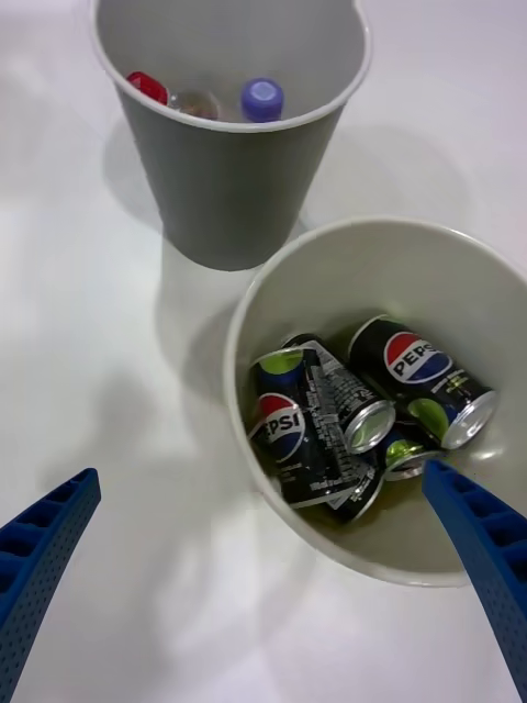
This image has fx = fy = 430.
[request] With the camera held level facing north, which way from centre lies the red-white-blue logo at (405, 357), east or west?
[reply] east
[request] Turning the picture 90 degrees anticlockwise into portrait, which half would hold the red-white-blue logo, the bottom or top?
[reply] top
